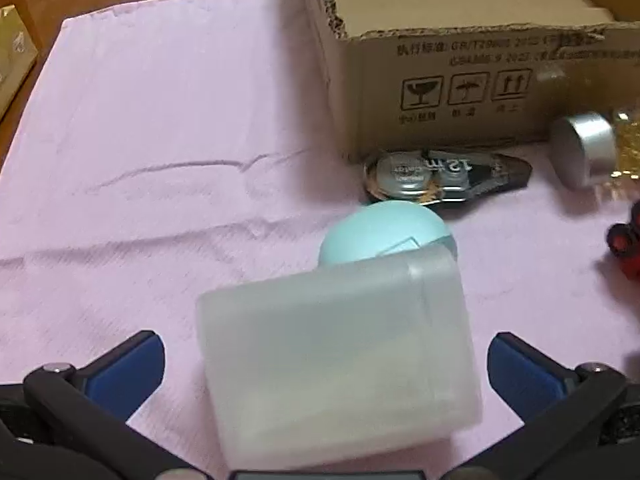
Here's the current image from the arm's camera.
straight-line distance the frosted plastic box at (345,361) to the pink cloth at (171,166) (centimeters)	16.9
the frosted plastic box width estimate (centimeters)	7.4
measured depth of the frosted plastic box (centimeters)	13.0
